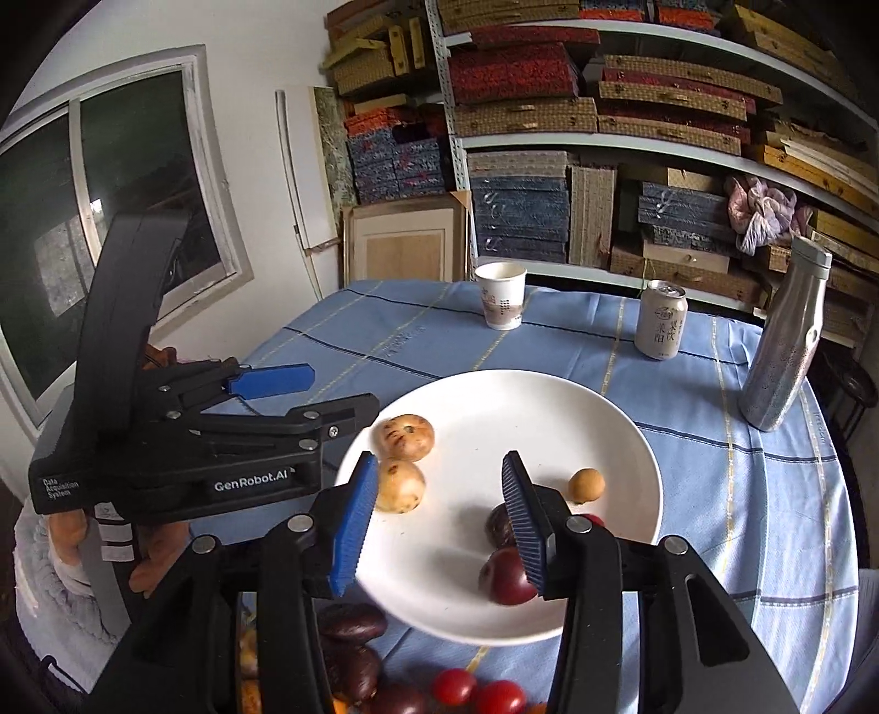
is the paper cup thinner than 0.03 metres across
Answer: no
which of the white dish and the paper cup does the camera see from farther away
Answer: the paper cup
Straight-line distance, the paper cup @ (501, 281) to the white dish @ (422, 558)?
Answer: 0.345 metres
